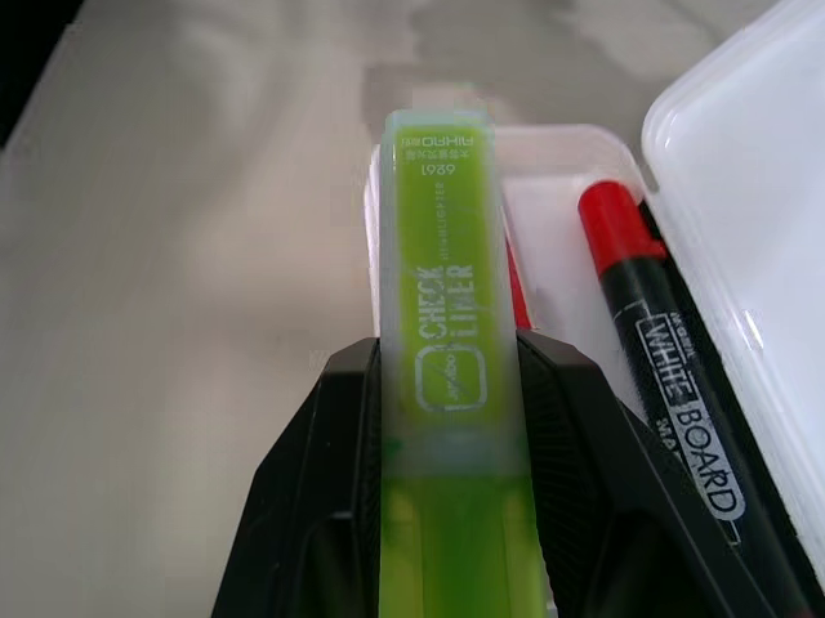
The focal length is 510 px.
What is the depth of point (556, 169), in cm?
17.6
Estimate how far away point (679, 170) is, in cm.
16.5
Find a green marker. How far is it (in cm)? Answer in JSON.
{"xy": [459, 541], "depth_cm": 7.8}
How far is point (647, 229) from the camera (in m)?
0.16
